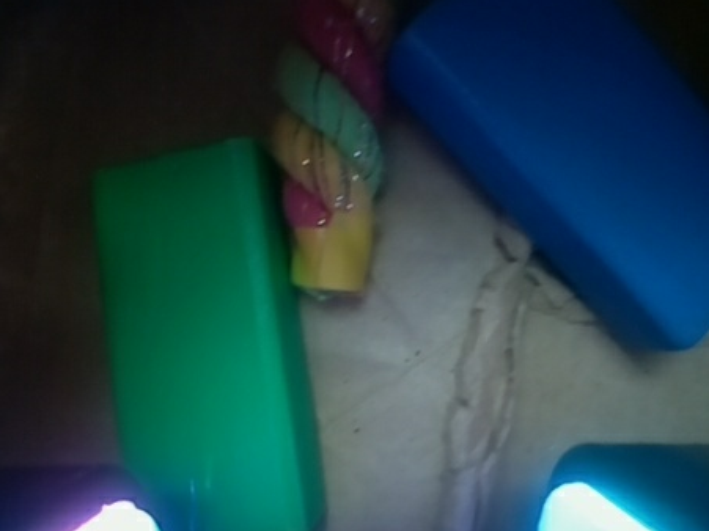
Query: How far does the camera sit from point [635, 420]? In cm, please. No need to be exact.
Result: Approx. 9 cm
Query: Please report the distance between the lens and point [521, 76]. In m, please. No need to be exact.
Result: Approx. 0.08 m
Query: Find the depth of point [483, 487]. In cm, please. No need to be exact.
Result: Approx. 9 cm
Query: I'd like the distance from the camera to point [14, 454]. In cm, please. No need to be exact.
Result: Approx. 9 cm
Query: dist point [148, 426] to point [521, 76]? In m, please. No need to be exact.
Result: Approx. 0.08 m
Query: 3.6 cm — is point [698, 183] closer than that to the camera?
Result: Nope
